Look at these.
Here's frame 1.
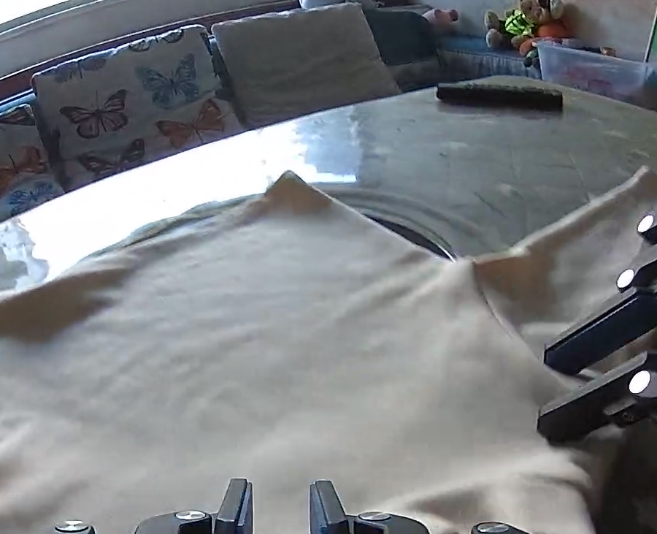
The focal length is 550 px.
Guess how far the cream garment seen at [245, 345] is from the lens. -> Its depth is about 26.8 cm.
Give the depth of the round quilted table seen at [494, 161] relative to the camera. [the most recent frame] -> Somewhere near 46.5 cm.
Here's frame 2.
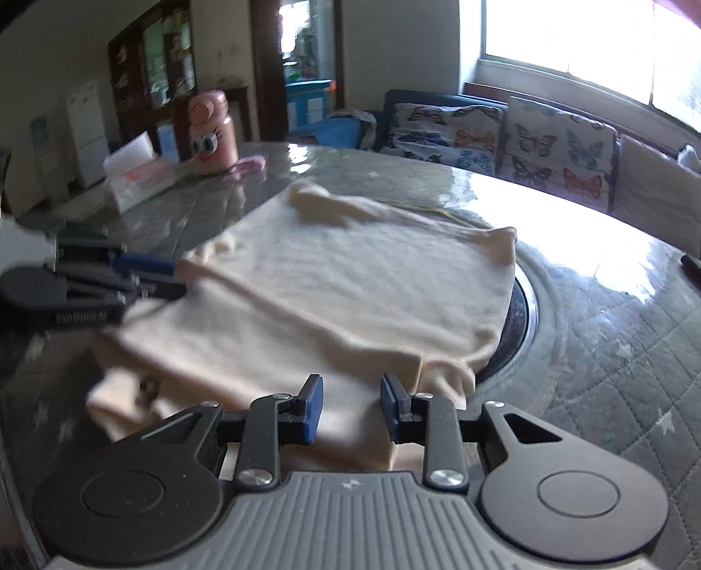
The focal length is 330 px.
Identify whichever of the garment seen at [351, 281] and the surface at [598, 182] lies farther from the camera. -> The surface at [598, 182] lies farther out.
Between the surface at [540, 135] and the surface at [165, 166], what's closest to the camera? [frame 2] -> The surface at [165, 166] is closer.
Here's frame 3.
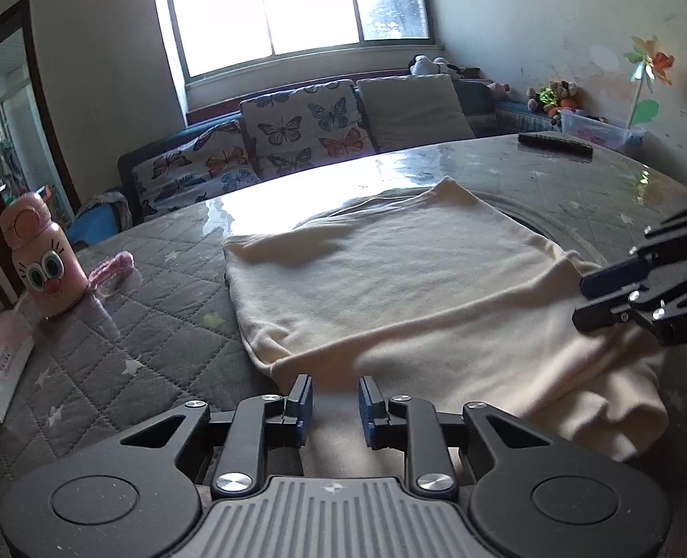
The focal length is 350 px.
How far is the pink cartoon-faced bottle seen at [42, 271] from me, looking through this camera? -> Roughly 28.6 cm from the viewpoint.
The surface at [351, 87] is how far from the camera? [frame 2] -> Looks like 186.7 cm.
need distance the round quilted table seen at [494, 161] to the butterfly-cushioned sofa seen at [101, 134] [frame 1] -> About 149.4 cm apart.
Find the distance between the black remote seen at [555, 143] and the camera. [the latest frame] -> The black remote seen at [555, 143] sits about 56.4 cm away.
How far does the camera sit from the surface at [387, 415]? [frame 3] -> The surface at [387, 415] sits about 10.5 cm away.
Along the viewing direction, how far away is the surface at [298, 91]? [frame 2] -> I'd estimate 283.8 cm.
